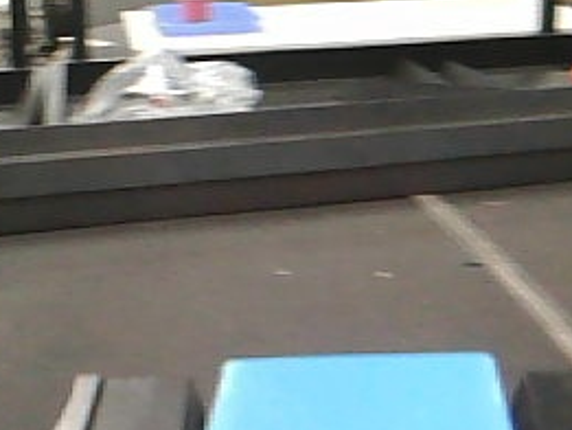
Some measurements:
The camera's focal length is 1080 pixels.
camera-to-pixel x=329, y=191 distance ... 1.18 meters.
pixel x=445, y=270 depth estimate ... 0.99 meters.
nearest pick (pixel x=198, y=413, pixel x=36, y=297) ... Pixel x=198, y=413.
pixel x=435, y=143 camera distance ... 1.20 meters.
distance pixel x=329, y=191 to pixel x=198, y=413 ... 1.07 meters.
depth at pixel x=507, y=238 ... 1.07 meters.
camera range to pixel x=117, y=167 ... 1.12 meters.
